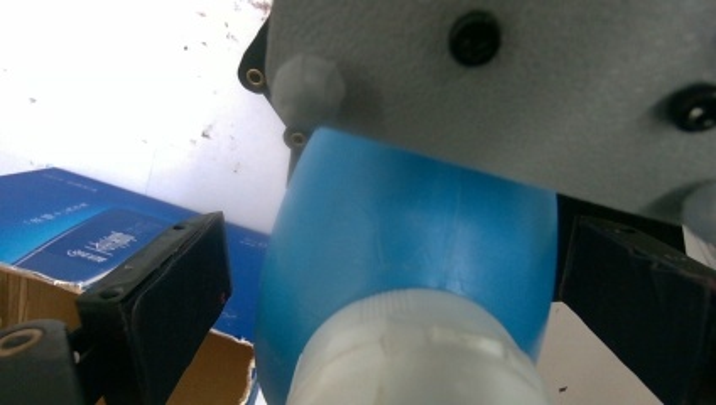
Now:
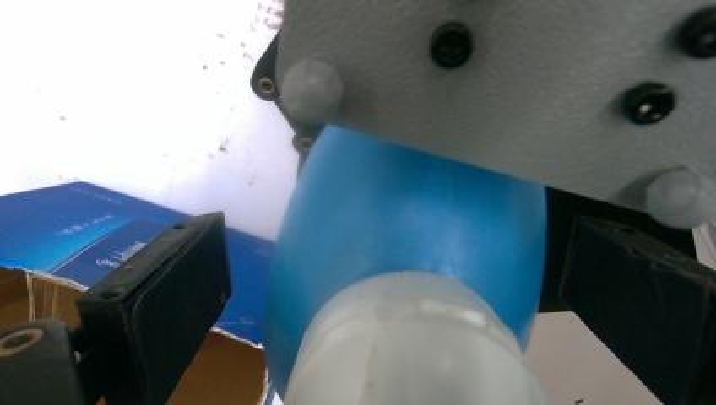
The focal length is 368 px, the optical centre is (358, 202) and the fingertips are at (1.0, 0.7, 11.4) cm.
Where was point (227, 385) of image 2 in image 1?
[209, 381]
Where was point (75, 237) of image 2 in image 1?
[45, 226]
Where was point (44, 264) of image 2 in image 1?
[9, 255]
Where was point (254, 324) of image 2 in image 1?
[237, 318]
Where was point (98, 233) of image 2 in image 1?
[71, 223]
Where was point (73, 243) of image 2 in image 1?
[43, 233]
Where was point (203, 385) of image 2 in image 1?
[187, 379]
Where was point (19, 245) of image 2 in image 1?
out of view
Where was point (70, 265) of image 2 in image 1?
[37, 256]
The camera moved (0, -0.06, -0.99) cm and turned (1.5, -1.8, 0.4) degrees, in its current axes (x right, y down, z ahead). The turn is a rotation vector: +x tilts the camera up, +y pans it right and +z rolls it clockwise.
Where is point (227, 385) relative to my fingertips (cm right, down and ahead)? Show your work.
In image 1: (209, 381)
Lens distortion: small
With the camera's turn undone = (209, 381) rotated by (-1.5, 1.8, -0.4) degrees = (222, 392)
Shift in y = 392 − 385 = 7 px, too small to triangulate
Estimated depth ≈ 30.0 cm
Right of the camera ≈ -10.8 cm
Down from the camera ≈ 15.1 cm
From the fingertips = (right, down, depth) − fingertips = (-10.8, 15.1, 30.0) − (1.0, 0.7, 11.4) = (-11.8, 14.4, 18.6) cm
Between the fingers? no
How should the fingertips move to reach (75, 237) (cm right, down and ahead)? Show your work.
In image 1: (45, 226)
Lens distortion: small
With the camera's turn undone = (45, 226) rotated by (-1.5, 1.8, -0.4) degrees = (64, 237)
Shift in x = 64 − 75 = -11 px
Pixels from centre = 64 − 358 = -294 px
Depth = (focal length × move right − pixels from centre × move ahead) / shift = (368 × 0 − (-294) × (-0.99)) / (-11) = (0 − 291.06) / (-11) = -291.06 / (-11) = 26.5 cm
Right of the camera ≈ -20.7 cm
Down from the camera ≈ 2.5 cm
From the fingertips = (right, down, depth) − fingertips = (-20.7, 2.5, 26.5) − (1.0, 0.7, 11.4) = (-21.7, 1.8, 15.1) cm
Between the fingers? no
